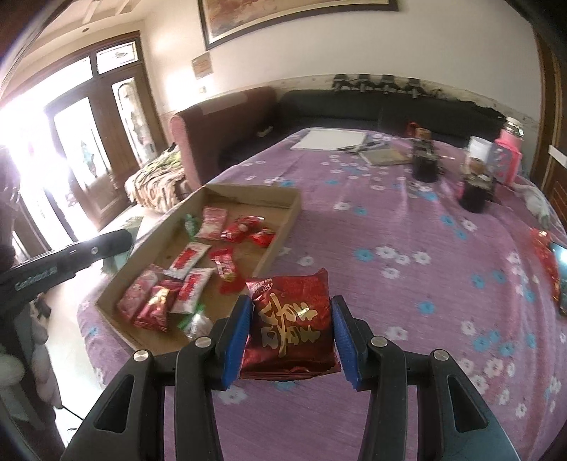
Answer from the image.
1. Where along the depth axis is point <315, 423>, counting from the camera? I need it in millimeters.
roughly 135 mm
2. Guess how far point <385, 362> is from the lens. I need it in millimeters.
roughly 64 mm
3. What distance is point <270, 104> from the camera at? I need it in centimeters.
roughly 160.0 cm
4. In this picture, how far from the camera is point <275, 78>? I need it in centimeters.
roughly 154.8 cm
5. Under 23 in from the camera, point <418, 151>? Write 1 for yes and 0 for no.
1
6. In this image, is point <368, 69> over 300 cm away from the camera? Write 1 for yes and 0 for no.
0
